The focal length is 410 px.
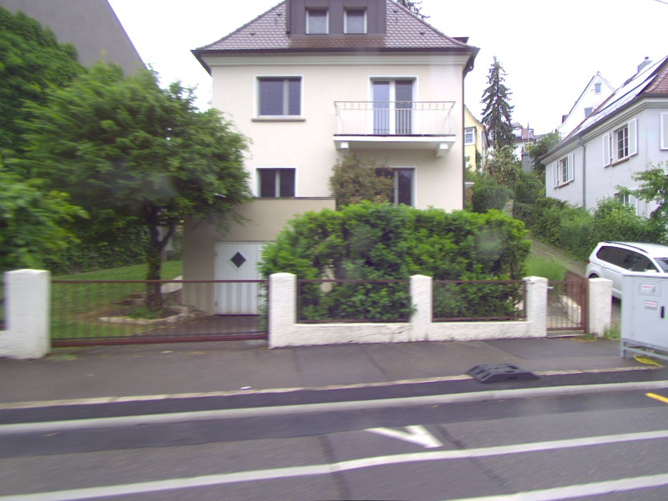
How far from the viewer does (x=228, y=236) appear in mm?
12210

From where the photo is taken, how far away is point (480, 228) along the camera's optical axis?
25.8 ft

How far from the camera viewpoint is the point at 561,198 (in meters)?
20.1

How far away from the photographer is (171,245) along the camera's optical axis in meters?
20.6

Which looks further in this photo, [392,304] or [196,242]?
[196,242]

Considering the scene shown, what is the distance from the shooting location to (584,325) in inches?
309

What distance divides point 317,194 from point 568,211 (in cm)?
1329

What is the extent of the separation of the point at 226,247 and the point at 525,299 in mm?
8254

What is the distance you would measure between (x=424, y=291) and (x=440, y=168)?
7660mm

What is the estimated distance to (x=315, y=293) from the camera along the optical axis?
23.5 feet

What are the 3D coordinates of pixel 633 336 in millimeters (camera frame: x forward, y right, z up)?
(6049, 4652, -1278)

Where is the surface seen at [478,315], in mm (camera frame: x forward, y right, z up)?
(7485, 2706, -1161)

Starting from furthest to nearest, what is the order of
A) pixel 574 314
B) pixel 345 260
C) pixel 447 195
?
pixel 447 195
pixel 574 314
pixel 345 260

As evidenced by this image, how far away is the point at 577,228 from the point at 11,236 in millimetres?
18614

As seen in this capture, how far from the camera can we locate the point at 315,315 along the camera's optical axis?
697 centimetres

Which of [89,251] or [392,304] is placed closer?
[392,304]

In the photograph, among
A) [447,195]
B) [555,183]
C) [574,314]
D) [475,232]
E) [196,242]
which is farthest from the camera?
[555,183]

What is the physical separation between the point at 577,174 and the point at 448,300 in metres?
19.9

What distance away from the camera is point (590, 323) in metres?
7.76

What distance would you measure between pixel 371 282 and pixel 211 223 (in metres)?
6.73

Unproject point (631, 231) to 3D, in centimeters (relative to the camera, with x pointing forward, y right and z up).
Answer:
(1350, 1029, 65)

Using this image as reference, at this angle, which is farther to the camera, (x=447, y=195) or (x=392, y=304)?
(x=447, y=195)

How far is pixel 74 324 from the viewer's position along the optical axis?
879 cm
